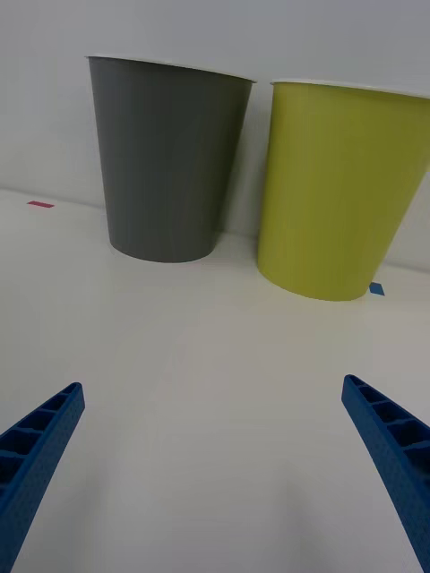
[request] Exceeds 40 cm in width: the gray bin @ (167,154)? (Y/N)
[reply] N
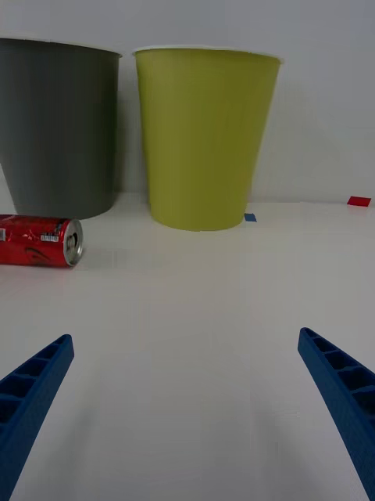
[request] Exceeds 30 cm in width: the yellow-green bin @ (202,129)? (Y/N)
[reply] N
